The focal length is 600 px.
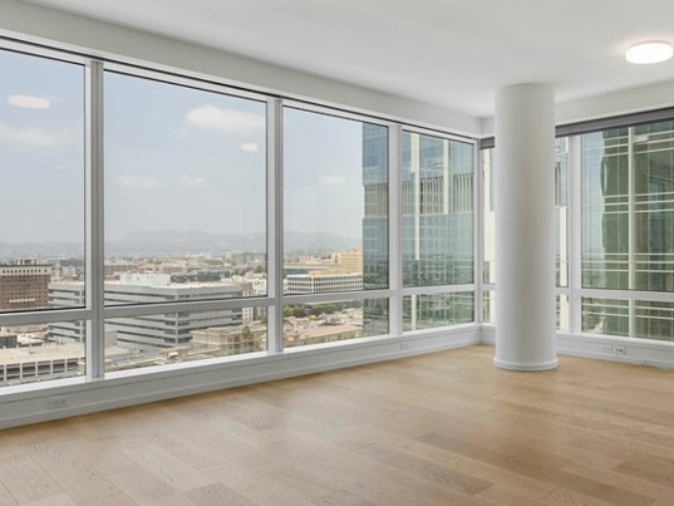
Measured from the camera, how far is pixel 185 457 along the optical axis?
146 inches

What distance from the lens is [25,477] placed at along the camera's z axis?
3.54 meters

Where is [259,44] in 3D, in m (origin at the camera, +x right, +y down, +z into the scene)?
(-0.59, -1.69, 5.03)

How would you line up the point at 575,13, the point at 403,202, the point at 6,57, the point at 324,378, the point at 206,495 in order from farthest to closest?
the point at 403,202, the point at 324,378, the point at 6,57, the point at 575,13, the point at 206,495

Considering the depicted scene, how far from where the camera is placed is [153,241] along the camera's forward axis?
5272 mm

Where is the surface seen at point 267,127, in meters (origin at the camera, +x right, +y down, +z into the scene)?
(-0.61, -1.19, 5.87)

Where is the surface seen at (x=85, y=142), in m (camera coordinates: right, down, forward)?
(-1.84, -0.84, 4.97)

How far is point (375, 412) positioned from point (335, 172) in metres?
2.83

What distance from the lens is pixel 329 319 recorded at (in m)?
6.25

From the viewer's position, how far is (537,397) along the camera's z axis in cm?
467

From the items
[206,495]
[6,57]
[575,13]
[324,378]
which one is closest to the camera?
[206,495]

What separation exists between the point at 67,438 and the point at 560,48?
4513 millimetres

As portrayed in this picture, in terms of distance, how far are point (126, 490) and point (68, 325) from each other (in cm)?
199

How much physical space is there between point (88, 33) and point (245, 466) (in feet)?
10.7

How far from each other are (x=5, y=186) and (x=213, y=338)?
193 cm

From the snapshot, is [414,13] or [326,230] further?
[326,230]

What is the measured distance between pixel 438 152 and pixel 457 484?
491cm

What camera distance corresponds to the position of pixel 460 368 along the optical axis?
5906mm

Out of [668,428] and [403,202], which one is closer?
[668,428]

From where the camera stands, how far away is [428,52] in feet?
16.1

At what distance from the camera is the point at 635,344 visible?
5.80m

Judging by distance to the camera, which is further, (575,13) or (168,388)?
(168,388)

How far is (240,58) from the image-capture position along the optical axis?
5391 millimetres
